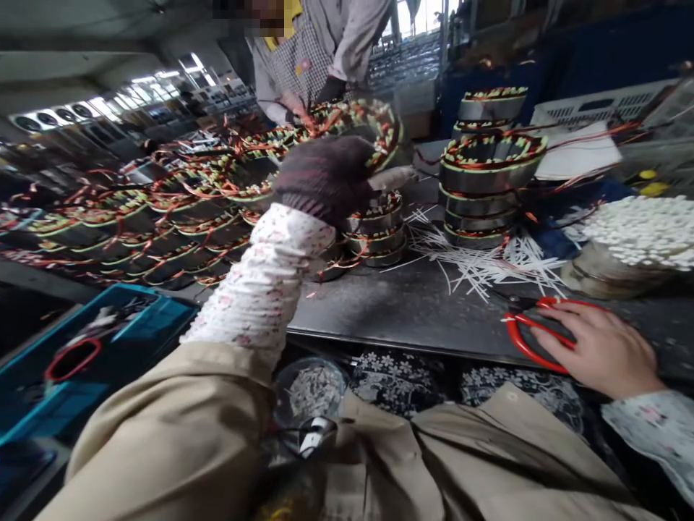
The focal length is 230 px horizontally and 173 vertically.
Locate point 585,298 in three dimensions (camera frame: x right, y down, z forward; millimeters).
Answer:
(344, 73, 324)

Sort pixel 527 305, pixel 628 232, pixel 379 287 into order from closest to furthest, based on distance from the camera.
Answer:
pixel 628 232
pixel 527 305
pixel 379 287

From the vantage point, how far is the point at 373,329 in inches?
14.60

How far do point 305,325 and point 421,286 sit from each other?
232mm

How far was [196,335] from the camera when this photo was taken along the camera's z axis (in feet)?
0.70

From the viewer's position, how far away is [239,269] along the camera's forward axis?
22.1cm

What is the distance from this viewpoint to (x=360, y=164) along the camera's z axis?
0.19m

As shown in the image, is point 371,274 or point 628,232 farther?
point 371,274

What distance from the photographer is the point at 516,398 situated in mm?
359

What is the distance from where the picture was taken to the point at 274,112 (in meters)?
0.88

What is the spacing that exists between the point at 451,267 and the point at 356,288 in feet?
0.60

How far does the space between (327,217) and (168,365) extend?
0.21 meters

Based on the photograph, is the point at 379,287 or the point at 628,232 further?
the point at 379,287

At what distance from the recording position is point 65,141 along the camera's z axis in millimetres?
3636

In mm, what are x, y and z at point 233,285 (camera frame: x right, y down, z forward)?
(-107, 32, 214)

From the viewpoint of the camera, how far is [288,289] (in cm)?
22.9

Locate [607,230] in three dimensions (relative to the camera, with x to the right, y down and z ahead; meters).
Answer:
(0.284, -0.043, 0.246)

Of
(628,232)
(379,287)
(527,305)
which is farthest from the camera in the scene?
(379,287)

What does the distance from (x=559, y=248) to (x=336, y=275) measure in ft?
1.26

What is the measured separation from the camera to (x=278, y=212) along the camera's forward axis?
20.4 cm

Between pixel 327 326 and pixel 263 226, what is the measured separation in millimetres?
273

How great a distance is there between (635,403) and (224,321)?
1.322 ft
